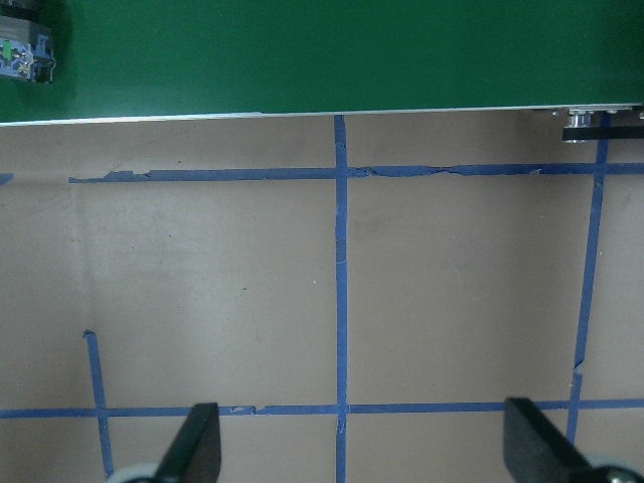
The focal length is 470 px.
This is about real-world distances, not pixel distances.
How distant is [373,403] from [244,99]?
0.32 metres

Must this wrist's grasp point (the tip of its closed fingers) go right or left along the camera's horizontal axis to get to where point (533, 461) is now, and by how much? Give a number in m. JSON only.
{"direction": "right", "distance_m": 0.044}

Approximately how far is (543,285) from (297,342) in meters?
0.25

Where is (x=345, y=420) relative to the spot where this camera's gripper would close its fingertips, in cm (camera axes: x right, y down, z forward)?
(1.0, 12.6, 32.1)

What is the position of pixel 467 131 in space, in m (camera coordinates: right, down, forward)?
(0.129, -0.099, 0.422)

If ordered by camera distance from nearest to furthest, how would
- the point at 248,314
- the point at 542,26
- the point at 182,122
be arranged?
1. the point at 542,26
2. the point at 182,122
3. the point at 248,314

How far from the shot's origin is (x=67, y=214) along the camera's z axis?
0.43m

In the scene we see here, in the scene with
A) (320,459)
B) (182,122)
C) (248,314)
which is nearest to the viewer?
(182,122)

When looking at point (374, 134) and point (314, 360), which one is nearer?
point (374, 134)

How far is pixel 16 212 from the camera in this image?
1.420 feet

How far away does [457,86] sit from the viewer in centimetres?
34.4

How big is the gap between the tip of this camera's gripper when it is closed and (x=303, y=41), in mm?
272

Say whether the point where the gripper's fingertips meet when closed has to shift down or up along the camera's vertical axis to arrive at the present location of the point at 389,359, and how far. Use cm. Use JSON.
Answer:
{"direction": "down", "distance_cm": 6.0}

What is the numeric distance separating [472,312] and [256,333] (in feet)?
0.70

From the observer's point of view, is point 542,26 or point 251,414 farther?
point 251,414

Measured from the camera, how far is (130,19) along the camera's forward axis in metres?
0.34

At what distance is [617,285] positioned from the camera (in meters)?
0.45

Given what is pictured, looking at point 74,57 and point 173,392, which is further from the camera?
point 173,392

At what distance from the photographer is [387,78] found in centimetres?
34.3

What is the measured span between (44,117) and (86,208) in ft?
0.35

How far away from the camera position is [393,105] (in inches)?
13.61

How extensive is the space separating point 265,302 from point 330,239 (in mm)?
88

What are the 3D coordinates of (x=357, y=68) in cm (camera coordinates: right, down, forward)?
(2.5, -12.6, 34.3)

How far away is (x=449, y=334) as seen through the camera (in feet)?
1.52

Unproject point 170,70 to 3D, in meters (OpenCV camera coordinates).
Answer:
(-0.112, -0.125, 0.342)

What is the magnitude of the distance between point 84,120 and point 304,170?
181 mm

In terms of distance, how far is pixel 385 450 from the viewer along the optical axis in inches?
19.25
